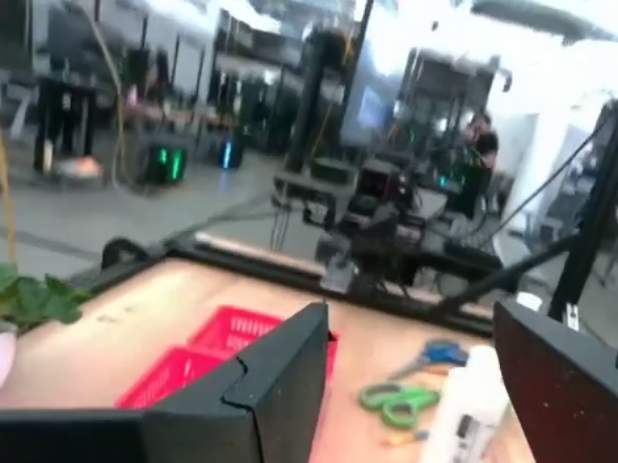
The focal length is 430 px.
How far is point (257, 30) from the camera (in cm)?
457.6
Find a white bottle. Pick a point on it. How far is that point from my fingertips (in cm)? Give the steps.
Where the fingertips would meet: at (407, 314), depth ≈ 11.0 cm
White bottle: at (474, 404), depth ≈ 32.1 cm
Forward = object depth − fingertip depth = 32.1 − 11.0 = 21.1 cm
Right of the fingertips ≈ 7.0 cm
Down from the fingertips ≈ 10.6 cm
Distance = √(forward² + right² + down²) = √(21.1² + 7.0² + 10.6²) = 24.6 cm
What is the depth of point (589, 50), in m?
3.87
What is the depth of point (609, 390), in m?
0.06
